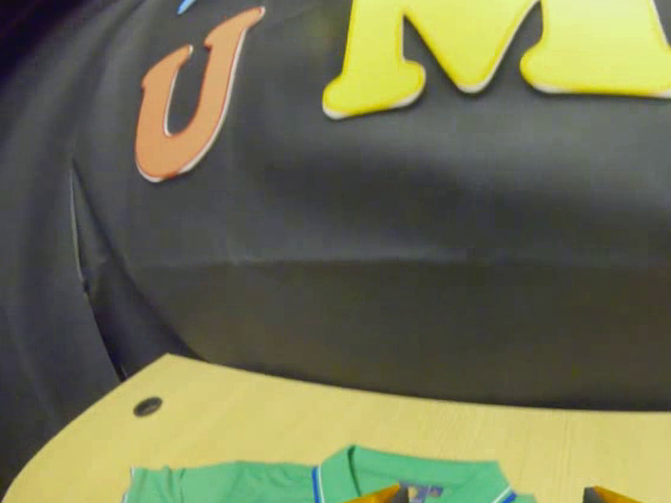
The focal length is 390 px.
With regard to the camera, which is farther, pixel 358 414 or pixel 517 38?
pixel 358 414

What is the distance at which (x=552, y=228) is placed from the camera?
0.281m

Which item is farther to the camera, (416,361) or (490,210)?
(416,361)

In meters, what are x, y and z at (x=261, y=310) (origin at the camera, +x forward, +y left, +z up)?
(0.493, 0.099, -0.081)

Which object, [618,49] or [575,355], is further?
[575,355]

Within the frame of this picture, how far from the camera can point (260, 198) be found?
455mm

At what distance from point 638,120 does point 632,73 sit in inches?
2.07

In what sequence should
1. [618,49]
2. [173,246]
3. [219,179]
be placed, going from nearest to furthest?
[618,49]
[219,179]
[173,246]

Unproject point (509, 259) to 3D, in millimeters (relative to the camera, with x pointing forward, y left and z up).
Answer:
(307, -149, -5)

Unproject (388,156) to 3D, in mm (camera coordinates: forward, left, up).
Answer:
(358, -44, 103)

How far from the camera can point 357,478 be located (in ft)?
0.908

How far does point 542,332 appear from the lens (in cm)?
30.6

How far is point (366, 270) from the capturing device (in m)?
0.392

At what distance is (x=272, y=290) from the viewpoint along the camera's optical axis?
47.2cm

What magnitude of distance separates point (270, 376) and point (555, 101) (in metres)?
0.505

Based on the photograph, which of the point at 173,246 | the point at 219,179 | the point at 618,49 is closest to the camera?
the point at 618,49

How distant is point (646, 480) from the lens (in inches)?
6.79

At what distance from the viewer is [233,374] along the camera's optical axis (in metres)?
0.550

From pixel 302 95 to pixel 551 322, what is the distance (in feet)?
1.263

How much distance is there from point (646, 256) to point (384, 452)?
0.310m

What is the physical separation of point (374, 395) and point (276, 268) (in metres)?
0.205

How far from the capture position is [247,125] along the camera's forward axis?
0.455 meters

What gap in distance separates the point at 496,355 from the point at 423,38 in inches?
14.76
